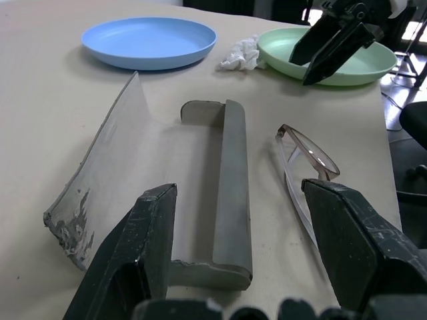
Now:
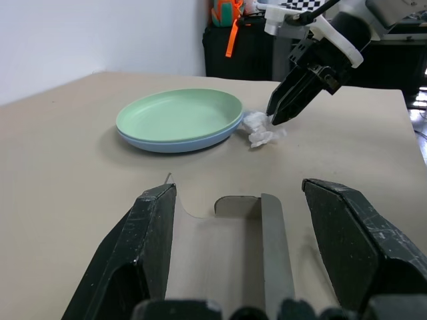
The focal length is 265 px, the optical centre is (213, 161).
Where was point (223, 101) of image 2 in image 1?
[198, 28]
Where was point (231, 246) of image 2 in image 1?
[194, 146]
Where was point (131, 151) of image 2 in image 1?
[99, 67]
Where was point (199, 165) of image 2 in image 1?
[169, 83]
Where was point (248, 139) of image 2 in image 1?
[220, 65]
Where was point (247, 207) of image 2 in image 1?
[211, 114]
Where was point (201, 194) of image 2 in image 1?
[169, 106]
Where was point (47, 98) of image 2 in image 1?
[1, 10]
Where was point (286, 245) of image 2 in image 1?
[243, 138]
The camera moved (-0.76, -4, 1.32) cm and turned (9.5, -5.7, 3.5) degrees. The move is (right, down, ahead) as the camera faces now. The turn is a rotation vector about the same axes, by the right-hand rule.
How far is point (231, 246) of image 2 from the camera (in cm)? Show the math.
In image 1: (194, 146)
Lens distortion: small
Without the rotation = (194, 146) rotated by (-9.5, 5.7, -3.5) degrees = (221, 190)
Disparity in y = 190 - 246 = -56 px
Pixels from centre = 190 - 161 = 29 px
Depth = (focal length * move down - pixels from centre * move ahead) / disparity = (265 * (-4) - 29 * 1.32) / (-56) = (-1060 - 38.28) / (-56) = -1098.28 / (-56) = 19.6 cm
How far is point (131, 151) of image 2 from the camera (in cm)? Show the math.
In image 1: (99, 67)
Lens distortion: small
Without the rotation = (99, 67) rotated by (-9.5, 5.7, -3.5) degrees = (129, 122)
Disparity in y = 122 - 151 = -29 px
Pixels from centre = 122 - 161 = -39 px
Depth = (focal length * move down - pixels from centre * move ahead) / disparity = (265 * (-4) - (-39) * 1.32) / (-29) = (-1060 - (-51.48)) / (-29) = -1008.52 / (-29) = 34.8 cm
